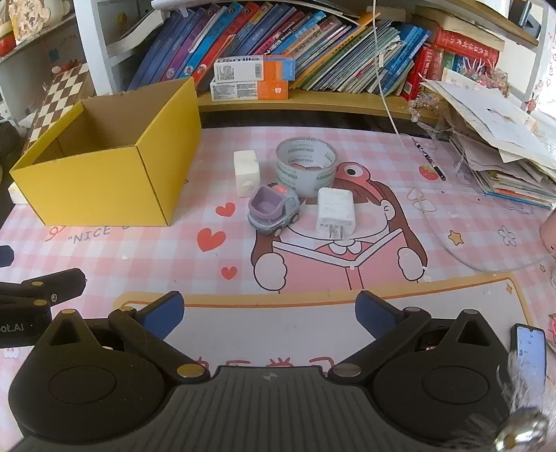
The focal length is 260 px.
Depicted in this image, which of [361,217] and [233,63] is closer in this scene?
[361,217]

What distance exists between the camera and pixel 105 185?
0.255 m

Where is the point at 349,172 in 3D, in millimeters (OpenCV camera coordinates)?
(108, -81, 386)

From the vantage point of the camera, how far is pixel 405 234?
1.018 feet

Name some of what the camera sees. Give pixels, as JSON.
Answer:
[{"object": "phone", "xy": [530, 353]}]

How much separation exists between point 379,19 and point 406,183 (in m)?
0.338

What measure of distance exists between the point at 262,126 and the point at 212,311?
1.156ft

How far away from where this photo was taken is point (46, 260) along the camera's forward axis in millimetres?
267

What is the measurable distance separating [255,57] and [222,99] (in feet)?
0.336

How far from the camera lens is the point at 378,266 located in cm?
28.0

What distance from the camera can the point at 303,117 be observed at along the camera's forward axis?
546mm

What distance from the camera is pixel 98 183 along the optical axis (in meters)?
0.252

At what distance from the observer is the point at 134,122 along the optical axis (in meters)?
0.409

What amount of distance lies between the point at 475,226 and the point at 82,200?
0.551m

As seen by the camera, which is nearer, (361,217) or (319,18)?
(361,217)

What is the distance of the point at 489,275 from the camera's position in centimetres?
26.7

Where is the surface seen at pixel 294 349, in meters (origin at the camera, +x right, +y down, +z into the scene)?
(0.015, 0.111, 0.222)

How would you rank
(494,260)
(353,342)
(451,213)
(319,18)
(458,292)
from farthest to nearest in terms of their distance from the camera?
(319,18) > (451,213) > (494,260) > (458,292) > (353,342)
